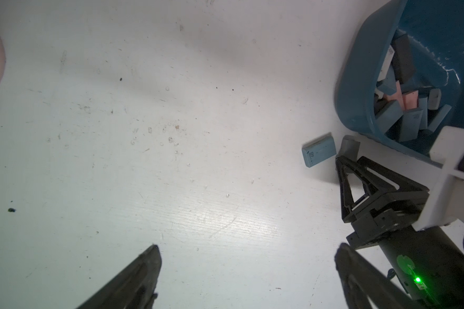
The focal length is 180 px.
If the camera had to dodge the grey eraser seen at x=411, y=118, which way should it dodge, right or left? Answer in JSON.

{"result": "left"}

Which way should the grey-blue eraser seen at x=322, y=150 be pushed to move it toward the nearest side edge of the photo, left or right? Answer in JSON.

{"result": "right"}

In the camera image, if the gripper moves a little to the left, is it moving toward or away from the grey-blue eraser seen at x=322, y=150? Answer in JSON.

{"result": "away from"}

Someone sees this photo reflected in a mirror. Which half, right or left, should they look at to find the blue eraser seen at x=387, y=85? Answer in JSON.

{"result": "left"}

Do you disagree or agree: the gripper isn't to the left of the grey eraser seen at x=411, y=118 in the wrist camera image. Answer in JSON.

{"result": "disagree"}

